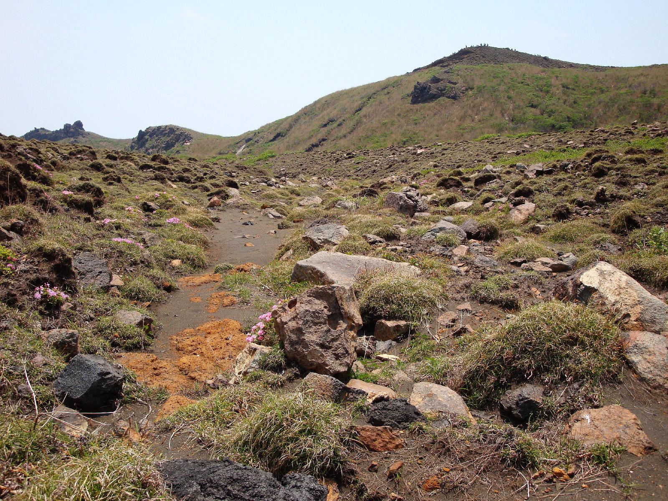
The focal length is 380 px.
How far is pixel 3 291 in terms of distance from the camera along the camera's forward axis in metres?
4.86

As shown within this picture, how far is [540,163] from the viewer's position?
1480cm

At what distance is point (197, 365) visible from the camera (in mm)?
4992

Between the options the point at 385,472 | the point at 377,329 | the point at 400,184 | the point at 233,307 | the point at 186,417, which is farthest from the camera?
the point at 400,184

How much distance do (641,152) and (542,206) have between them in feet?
17.8

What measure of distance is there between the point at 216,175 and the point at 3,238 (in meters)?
18.7

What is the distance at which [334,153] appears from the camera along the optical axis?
39.7 meters

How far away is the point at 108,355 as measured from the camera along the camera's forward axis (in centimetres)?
480

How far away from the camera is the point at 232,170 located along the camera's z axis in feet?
94.2

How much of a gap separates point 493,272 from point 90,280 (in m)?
6.94

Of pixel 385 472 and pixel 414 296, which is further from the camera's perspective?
pixel 414 296

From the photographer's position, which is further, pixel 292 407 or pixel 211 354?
pixel 211 354

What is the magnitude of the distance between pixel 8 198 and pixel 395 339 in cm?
818

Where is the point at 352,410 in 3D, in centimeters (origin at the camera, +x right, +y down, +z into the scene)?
(17, 151, 354)

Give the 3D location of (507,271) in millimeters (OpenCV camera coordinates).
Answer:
(3054, 372, 6652)

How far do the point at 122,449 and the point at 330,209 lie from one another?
12992 mm

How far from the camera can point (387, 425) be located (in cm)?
329

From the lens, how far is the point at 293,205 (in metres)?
18.5

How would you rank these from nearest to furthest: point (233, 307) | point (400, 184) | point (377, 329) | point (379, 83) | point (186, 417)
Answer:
point (186, 417)
point (377, 329)
point (233, 307)
point (400, 184)
point (379, 83)

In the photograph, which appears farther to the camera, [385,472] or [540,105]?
[540,105]

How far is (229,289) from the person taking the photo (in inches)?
304

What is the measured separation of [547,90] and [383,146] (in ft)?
69.1

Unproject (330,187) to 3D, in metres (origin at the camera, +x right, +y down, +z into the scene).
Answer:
(-0.23, -4.03, 24.02)
